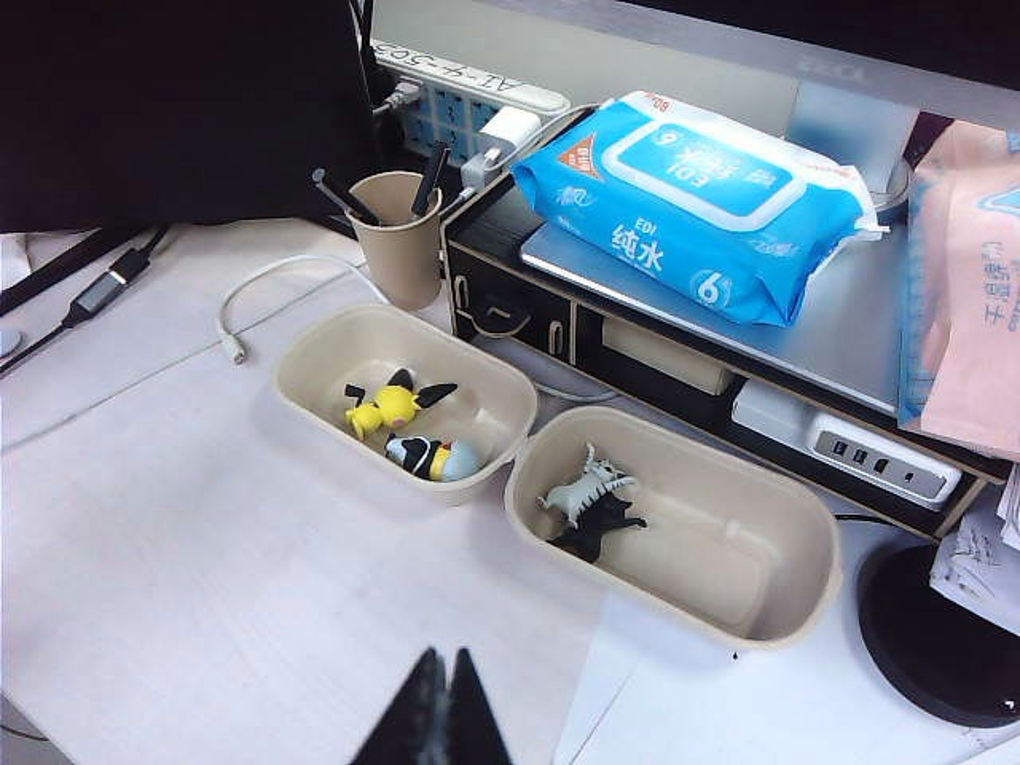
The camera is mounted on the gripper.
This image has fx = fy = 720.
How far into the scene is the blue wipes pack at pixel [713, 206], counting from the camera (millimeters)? 426 mm
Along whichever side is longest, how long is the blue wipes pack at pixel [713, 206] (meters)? 0.187 m
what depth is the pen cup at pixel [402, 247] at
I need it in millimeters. 557 mm
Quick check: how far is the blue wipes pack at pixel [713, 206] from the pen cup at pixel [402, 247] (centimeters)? 24.2 cm
